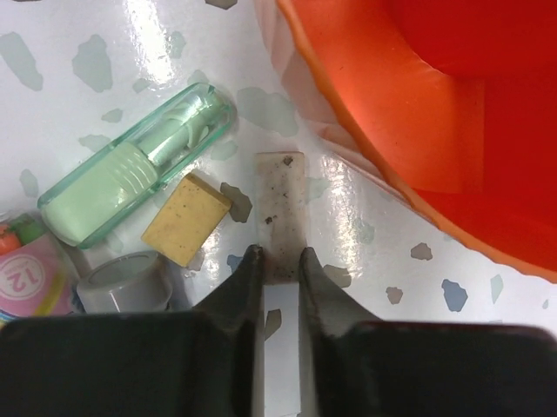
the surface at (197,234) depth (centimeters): 13.8
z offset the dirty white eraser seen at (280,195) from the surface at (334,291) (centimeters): 4.0
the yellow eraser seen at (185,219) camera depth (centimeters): 13.6
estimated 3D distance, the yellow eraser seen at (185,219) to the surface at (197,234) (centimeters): 0.8
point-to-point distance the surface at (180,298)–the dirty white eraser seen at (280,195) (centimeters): 6.9
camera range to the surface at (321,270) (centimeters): 11.5
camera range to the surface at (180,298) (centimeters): 15.8
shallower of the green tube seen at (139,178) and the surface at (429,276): green tube seen at (139,178)
